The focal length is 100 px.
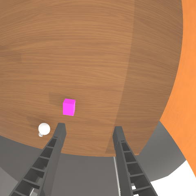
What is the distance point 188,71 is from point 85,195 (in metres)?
0.822

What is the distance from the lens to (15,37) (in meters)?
0.138

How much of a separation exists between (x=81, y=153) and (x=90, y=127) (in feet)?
0.408

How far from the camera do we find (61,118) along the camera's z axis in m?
0.231

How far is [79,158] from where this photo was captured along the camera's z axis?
22.88 inches

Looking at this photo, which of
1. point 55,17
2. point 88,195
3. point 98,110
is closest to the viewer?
point 55,17

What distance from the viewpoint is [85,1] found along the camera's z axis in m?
0.125

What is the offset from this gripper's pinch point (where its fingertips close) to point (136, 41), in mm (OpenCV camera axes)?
(84, -147, 49)

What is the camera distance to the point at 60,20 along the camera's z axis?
13.8cm

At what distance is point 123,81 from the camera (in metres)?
0.198

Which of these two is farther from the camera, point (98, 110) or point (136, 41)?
point (98, 110)

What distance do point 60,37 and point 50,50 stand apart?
0.031 meters

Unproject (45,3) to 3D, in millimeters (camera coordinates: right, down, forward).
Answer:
(-98, -186, 116)

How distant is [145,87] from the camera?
20.6 cm

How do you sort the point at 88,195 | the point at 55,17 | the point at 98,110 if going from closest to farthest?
1. the point at 55,17
2. the point at 98,110
3. the point at 88,195

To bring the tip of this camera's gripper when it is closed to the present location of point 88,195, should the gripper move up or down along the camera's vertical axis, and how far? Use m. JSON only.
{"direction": "down", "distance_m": 0.480}

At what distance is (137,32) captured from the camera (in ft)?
0.509

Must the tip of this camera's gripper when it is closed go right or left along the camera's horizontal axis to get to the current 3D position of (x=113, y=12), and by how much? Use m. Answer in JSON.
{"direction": "right", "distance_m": 0.041}

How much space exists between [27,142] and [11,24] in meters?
0.369

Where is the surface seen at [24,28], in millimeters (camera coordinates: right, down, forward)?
(-150, -146, 133)

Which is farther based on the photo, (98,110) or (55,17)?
(98,110)

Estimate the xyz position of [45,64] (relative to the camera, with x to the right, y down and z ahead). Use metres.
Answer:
(-0.103, -0.066, 0.174)

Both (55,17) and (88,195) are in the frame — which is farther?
(88,195)

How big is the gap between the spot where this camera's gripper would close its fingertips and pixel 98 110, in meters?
0.112

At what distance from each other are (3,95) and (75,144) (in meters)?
0.260

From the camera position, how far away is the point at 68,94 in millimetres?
205

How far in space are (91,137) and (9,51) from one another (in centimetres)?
30.3
